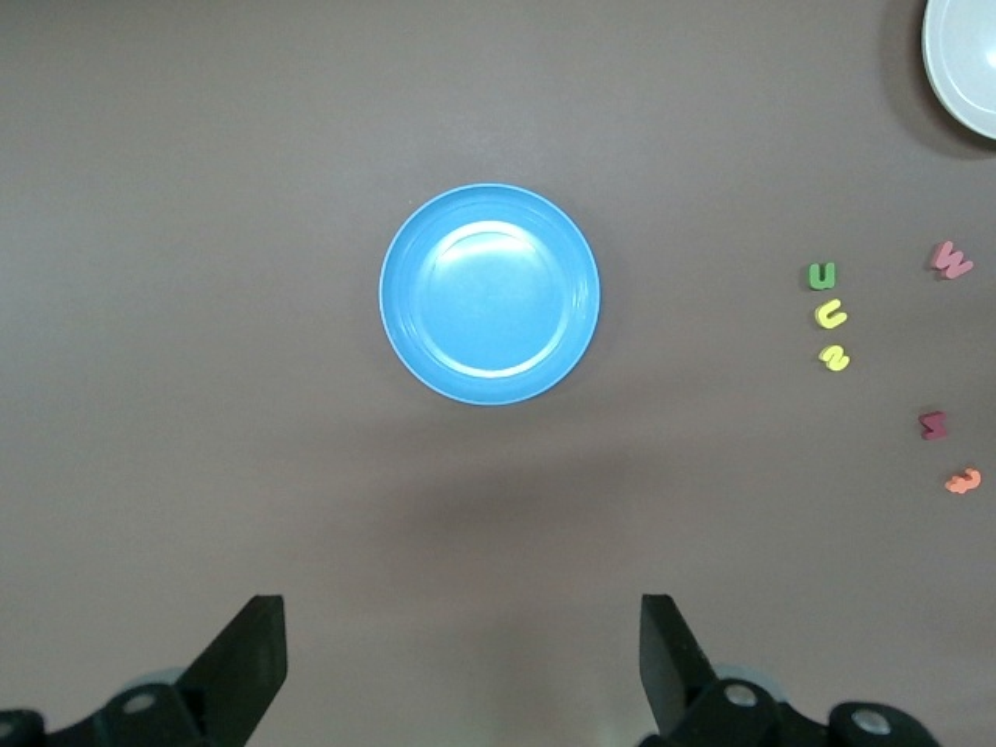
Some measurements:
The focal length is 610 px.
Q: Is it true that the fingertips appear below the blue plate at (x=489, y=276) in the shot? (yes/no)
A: yes
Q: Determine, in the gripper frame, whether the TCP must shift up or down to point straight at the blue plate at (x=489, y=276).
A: up
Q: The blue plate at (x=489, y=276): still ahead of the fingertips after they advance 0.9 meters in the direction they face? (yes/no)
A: no
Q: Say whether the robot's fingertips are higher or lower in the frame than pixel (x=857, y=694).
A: higher
